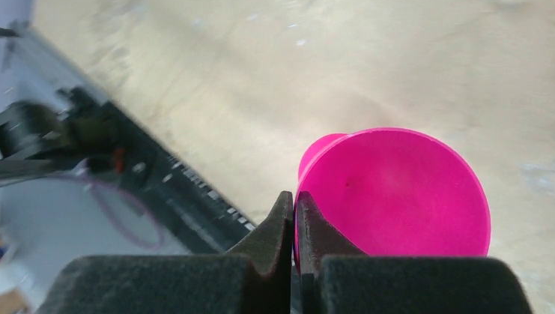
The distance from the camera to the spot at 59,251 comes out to 68.7cm.
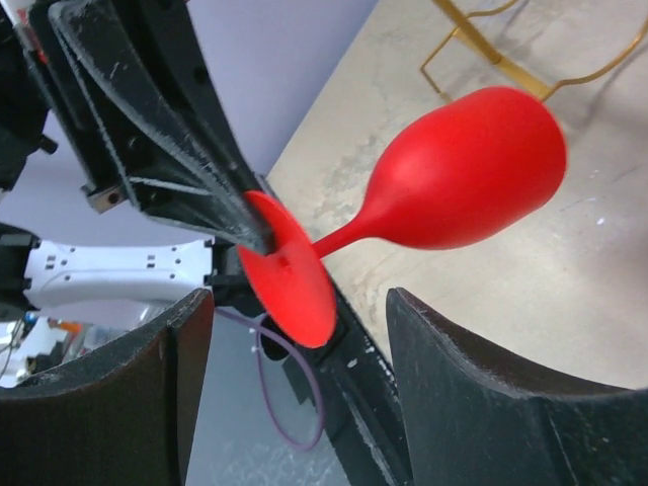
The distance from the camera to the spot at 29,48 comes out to 16.9cm.
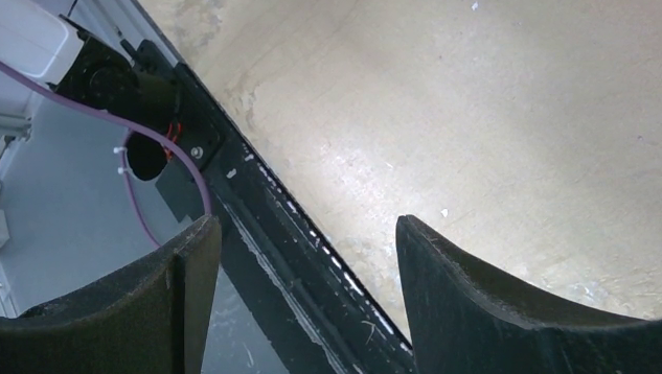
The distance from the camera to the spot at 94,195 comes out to 61.3cm.
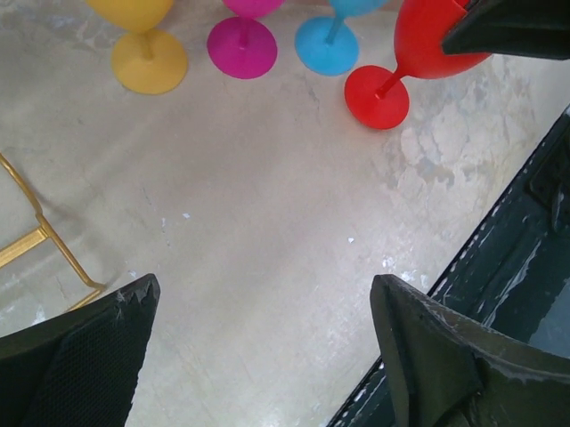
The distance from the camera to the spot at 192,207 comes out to 37.0cm.
